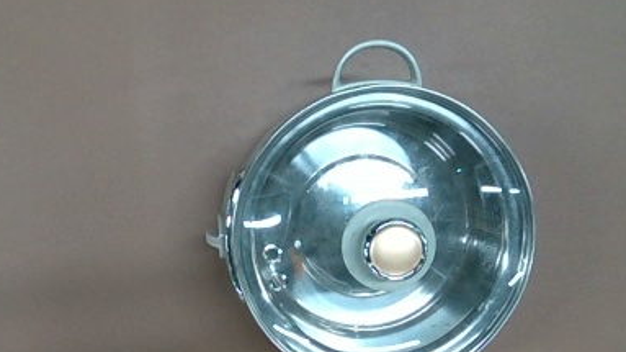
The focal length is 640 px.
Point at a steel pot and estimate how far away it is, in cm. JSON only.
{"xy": [375, 236], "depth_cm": 45.2}
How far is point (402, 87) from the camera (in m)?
0.498
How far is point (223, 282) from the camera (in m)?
0.637
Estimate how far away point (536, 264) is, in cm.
63.3
